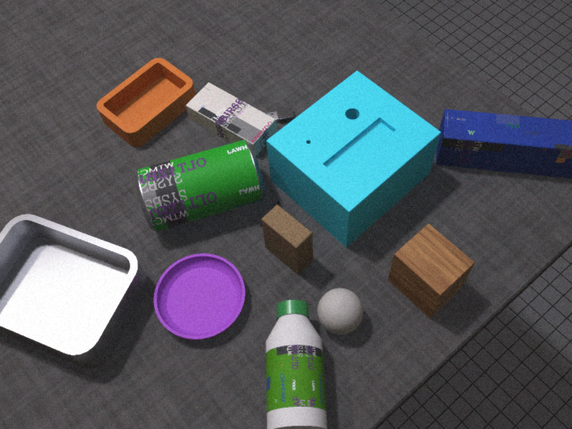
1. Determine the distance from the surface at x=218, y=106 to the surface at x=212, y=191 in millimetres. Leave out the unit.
135
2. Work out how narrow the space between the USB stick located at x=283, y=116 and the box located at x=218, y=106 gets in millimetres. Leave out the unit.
5
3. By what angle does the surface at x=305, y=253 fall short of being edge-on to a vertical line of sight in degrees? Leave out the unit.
0
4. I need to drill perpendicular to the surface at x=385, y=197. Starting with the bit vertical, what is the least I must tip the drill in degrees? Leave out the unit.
90
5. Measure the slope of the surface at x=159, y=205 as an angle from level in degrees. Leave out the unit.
47
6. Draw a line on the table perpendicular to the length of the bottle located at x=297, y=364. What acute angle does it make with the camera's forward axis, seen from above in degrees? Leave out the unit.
88
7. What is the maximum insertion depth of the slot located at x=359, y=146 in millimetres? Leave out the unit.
6
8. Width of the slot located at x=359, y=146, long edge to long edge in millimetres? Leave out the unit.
22
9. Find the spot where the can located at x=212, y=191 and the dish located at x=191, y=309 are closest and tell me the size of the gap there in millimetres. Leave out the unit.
35
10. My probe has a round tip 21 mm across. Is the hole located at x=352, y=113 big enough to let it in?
No.
